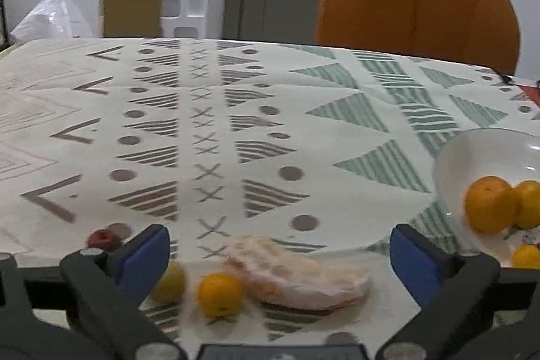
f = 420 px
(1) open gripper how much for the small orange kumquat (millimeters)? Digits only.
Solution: 26
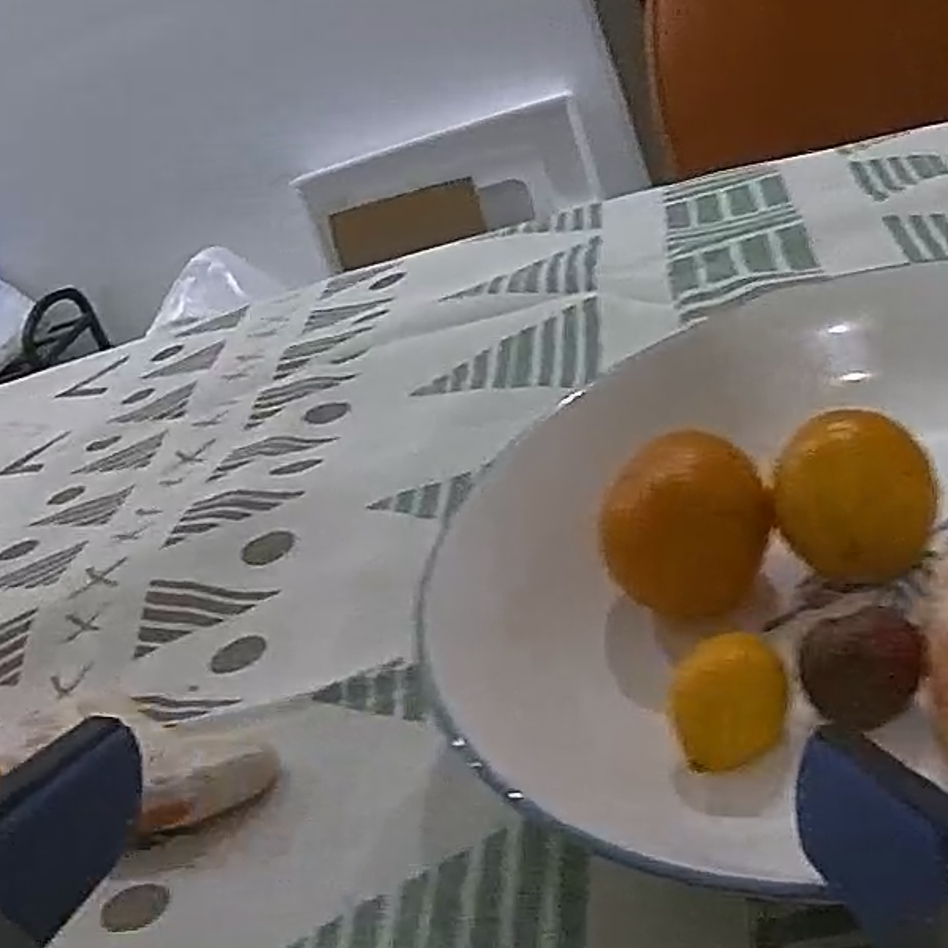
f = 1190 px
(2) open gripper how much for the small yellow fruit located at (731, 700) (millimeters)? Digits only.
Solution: 24
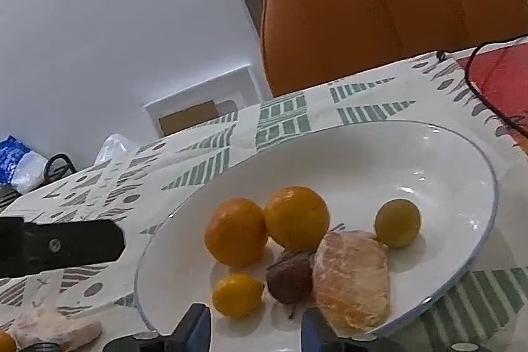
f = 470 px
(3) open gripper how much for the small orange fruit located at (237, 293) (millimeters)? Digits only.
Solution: 26
